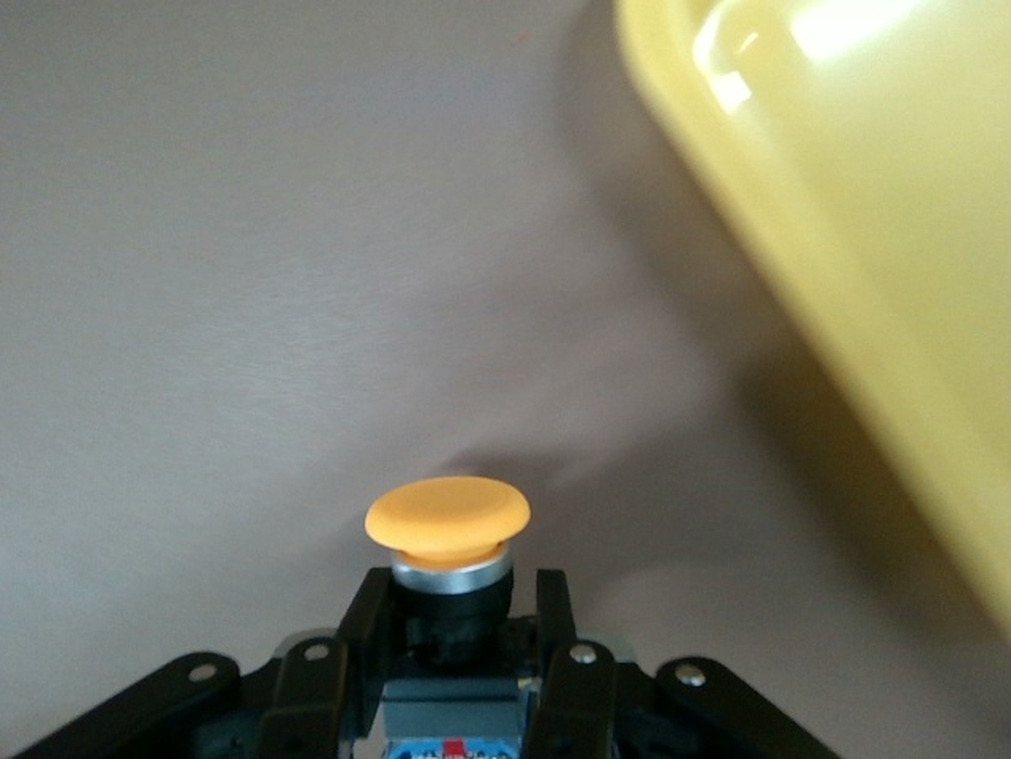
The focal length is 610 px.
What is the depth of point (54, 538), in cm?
20.1
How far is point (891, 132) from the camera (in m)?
0.169
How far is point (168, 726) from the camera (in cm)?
9.6
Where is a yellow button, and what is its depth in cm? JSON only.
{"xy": [447, 522], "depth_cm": 13.7}
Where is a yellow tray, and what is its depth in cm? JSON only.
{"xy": [841, 125], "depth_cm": 16.9}
